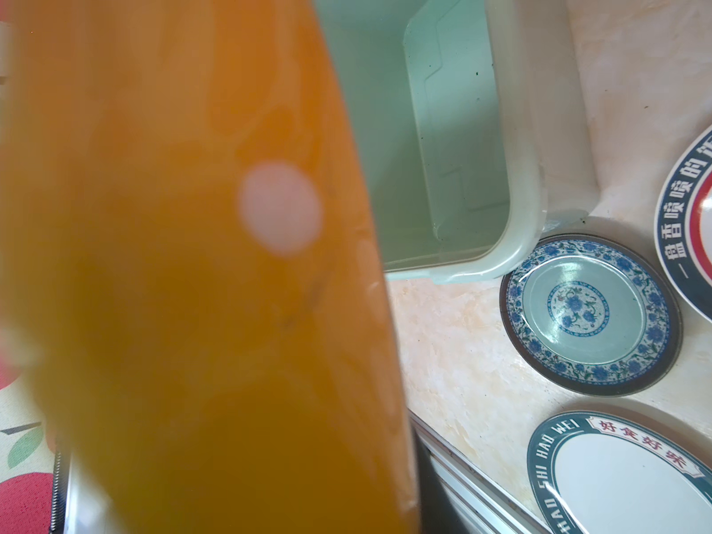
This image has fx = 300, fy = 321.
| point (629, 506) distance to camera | 29.5 cm |
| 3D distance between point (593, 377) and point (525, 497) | 19.5 cm |
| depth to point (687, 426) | 25.6 cm |
